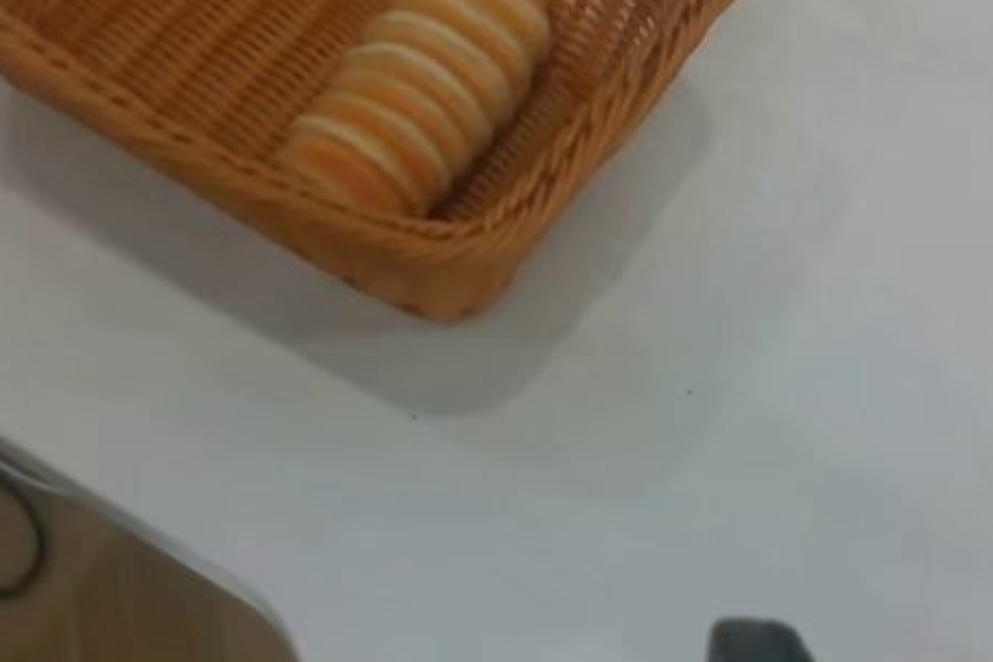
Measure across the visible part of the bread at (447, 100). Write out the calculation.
Actual span ≈ 6.1 cm
Edge pixels: (363, 35), (493, 136)
Apparent span = √((493 - 363)² + (136 - 35)²) = 165 px
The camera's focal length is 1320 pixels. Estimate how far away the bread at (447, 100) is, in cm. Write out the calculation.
Distance from the camera = focal length · actual span / apparent span = 1320 · 6.1 / 165 = 48.8 cm
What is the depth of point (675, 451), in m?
0.475
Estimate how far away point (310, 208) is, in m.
0.411
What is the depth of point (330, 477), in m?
0.463
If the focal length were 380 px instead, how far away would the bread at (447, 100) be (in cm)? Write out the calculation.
Distance from the camera = focal length · actual span / apparent span = 380 · 6.1 / 165 = 14.0 cm
